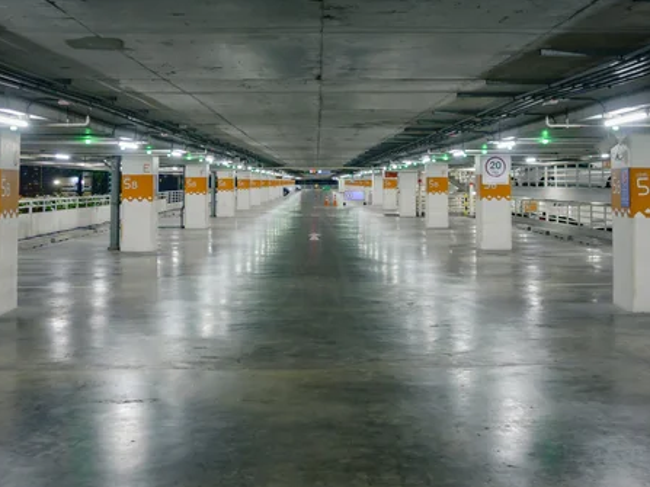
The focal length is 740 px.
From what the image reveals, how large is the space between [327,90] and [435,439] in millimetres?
7658

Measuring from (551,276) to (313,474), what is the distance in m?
13.1

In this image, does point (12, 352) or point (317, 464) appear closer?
point (317, 464)

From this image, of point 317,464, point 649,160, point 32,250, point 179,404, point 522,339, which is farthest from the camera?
point 32,250

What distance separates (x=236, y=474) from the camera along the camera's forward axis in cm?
541

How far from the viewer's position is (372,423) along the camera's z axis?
661 cm

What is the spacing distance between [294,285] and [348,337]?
5541 mm

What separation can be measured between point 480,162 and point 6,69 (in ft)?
61.3

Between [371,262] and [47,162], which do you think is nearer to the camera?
[371,262]

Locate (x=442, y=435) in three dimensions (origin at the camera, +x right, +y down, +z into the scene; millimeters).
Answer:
(1007, 1641, 6281)

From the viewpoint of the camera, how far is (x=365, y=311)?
12627 millimetres

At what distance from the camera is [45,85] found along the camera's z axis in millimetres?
11231

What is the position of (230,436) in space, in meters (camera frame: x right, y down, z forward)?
(-0.80, 1.65, 6.25)

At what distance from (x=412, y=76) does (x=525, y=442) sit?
20.7 feet

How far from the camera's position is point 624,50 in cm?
901

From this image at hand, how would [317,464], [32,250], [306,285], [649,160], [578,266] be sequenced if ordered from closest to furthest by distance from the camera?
[317,464] → [649,160] → [306,285] → [578,266] → [32,250]

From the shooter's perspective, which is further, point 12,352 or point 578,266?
point 578,266

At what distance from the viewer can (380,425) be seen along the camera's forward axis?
657cm

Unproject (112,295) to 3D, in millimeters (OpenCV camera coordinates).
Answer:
(-4141, 1022, 14359)

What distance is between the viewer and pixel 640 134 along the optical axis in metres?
12.9

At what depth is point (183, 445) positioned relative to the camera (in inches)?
238

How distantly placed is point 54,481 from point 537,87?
392 inches

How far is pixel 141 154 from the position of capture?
23736 millimetres
